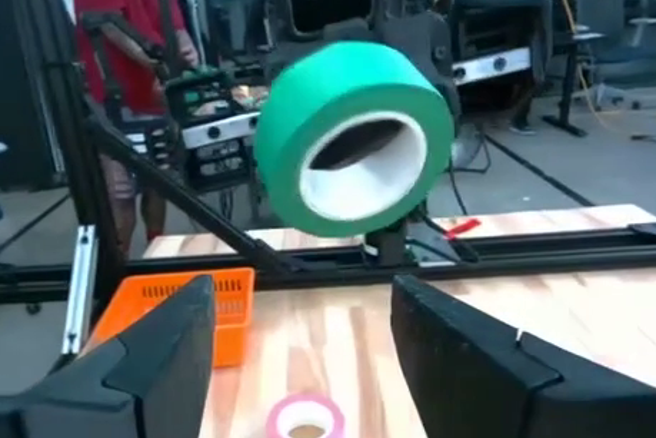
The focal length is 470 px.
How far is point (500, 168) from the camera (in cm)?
347.2
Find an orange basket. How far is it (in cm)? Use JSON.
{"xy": [146, 289], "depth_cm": 54.7}
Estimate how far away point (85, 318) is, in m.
0.549
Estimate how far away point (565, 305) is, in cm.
50.4
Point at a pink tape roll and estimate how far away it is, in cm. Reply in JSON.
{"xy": [305, 424], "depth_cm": 38.7}
